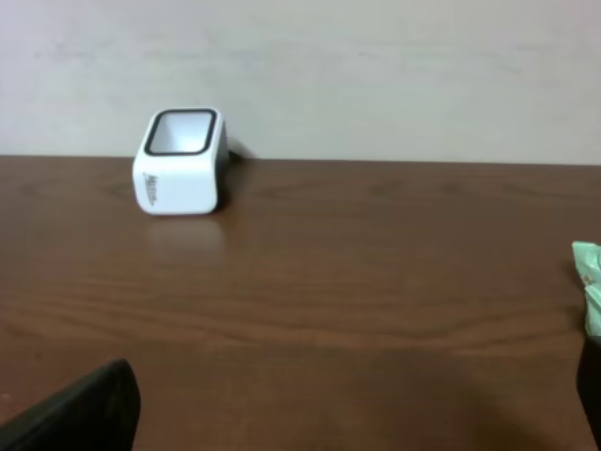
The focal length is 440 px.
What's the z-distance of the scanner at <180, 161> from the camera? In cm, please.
46.8 centimeters
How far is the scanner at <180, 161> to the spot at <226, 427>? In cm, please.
28.3 centimeters
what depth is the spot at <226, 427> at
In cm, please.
27.2 centimeters
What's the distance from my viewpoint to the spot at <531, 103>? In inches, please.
20.5 inches
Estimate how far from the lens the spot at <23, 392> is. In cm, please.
30.7 centimeters
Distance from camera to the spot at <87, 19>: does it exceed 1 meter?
No
